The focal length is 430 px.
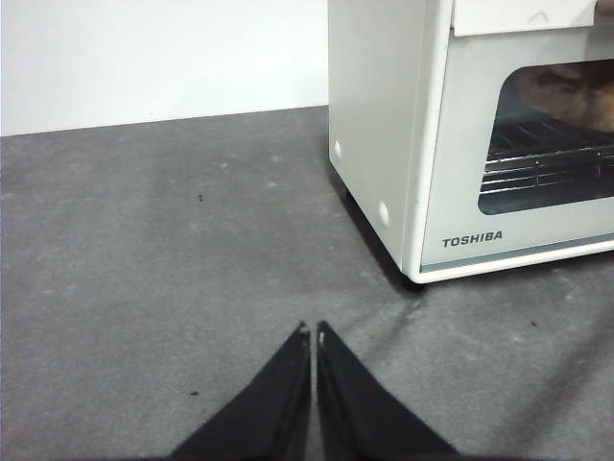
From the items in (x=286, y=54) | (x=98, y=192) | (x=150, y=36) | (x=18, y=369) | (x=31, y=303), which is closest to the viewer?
(x=18, y=369)

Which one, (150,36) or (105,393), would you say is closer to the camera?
(105,393)

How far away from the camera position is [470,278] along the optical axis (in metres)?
0.330

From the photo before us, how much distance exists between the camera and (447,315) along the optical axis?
0.296m

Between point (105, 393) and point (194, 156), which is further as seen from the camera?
point (194, 156)

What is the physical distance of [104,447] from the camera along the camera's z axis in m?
0.223

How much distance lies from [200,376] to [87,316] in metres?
0.106

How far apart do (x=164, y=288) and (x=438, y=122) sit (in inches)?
9.00

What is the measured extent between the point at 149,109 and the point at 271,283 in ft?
1.482

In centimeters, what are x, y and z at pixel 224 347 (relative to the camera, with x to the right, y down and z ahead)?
(-5.8, 7.4, 27.8)

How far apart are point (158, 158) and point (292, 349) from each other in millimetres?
499

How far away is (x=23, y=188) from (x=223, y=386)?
1.255ft

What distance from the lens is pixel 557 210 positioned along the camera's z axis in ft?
0.924

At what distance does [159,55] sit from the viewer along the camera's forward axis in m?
0.623

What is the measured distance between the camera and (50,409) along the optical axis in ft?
0.796

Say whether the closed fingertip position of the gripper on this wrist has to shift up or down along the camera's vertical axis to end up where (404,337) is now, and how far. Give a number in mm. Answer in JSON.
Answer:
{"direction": "down", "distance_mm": 42}

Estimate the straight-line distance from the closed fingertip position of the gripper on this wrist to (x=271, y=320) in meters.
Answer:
0.171

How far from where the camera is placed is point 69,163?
54.1cm

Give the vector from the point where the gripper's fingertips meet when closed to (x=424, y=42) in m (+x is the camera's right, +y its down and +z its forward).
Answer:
(0.053, -0.118, 0.078)

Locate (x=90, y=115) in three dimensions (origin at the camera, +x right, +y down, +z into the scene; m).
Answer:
(-0.329, -0.170, 0.645)

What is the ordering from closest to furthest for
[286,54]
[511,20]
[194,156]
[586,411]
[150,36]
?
[511,20], [586,411], [194,156], [150,36], [286,54]

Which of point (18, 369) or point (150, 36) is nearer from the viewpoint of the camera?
point (18, 369)

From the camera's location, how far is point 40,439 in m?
0.227

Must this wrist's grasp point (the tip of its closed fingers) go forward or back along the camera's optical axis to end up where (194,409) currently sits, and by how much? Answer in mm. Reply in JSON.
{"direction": "forward", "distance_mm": 107}

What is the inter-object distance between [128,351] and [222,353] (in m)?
0.061

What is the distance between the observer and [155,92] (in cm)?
64.8

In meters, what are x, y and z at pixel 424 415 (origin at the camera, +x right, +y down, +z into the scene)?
(0.059, 0.098, 0.233)
